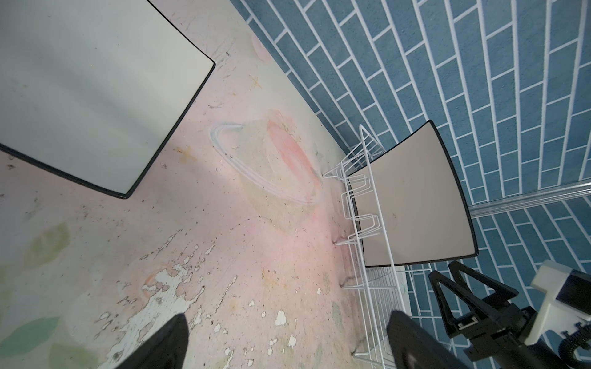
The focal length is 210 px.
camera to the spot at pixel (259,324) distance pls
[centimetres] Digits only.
26.0

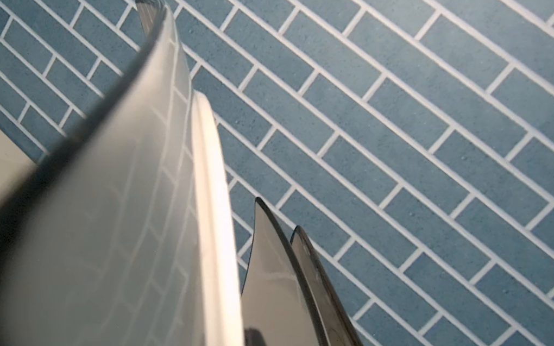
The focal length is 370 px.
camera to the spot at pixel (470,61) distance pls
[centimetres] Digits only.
44.3

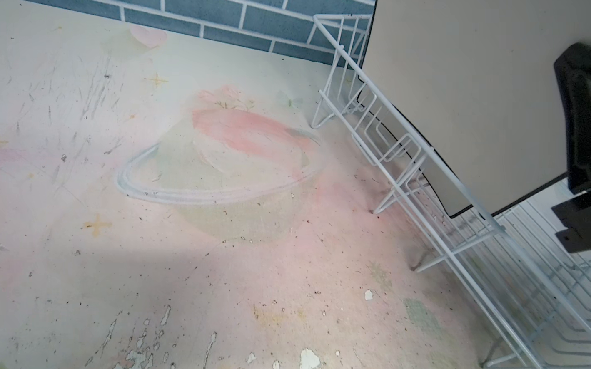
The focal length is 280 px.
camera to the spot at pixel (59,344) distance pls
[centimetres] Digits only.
17.6

